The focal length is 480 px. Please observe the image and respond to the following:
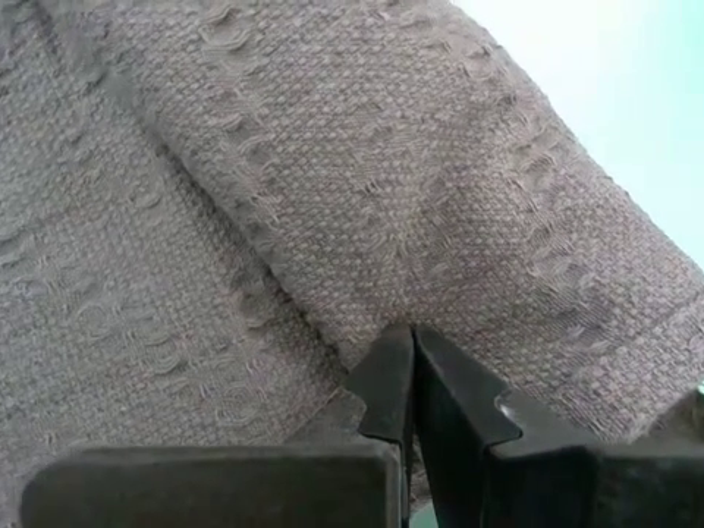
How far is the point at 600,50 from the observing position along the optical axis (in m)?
0.168

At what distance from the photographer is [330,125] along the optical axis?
10.9cm

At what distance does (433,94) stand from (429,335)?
0.182ft

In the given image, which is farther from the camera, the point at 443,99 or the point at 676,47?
the point at 676,47

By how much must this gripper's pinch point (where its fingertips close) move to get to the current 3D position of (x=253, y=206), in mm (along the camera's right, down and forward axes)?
(-36, -33, 2)

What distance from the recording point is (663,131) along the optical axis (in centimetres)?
16.3

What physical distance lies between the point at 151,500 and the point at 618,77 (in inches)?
7.49

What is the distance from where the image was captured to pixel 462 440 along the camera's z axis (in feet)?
0.222

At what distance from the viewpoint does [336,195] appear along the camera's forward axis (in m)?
0.109

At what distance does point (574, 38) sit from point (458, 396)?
154 millimetres

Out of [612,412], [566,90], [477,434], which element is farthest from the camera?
[566,90]

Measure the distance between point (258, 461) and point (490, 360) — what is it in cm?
7.9

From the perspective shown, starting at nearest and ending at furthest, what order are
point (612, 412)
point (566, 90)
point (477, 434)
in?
point (477, 434) < point (612, 412) < point (566, 90)

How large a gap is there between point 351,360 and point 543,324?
0.144 feet

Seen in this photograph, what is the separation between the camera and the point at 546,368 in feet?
0.321

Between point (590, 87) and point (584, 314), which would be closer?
point (584, 314)

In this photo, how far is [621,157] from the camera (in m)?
0.159

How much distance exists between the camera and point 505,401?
0.226ft

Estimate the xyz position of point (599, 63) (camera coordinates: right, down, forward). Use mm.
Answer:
(88, -72, 166)

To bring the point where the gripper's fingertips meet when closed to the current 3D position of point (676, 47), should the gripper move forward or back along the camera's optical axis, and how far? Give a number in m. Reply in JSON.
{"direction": "forward", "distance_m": 0.062}

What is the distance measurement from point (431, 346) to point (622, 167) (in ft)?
0.368

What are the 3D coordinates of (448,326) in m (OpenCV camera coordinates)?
(0.022, 0.014, 0.108)

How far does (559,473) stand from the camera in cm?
4.0

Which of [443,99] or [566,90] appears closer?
[443,99]

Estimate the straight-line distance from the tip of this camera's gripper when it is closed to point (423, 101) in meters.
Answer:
0.058

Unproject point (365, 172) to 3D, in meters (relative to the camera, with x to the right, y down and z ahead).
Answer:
(0.003, -0.021, 0.109)

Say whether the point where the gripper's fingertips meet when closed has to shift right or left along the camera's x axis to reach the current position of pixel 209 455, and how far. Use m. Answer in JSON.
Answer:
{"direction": "left", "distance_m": 0.024}
